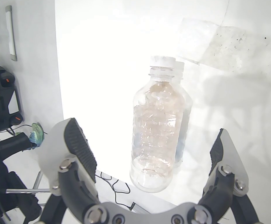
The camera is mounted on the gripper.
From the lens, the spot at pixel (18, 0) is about 122.9 centimetres away.
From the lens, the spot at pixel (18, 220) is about 312.3 centimetres away.
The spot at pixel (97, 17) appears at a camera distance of 22.8 centimetres.
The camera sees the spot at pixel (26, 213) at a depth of 112.1 centimetres.
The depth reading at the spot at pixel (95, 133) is 29.7 centimetres.
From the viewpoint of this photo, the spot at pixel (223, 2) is 14.7 centimetres away.
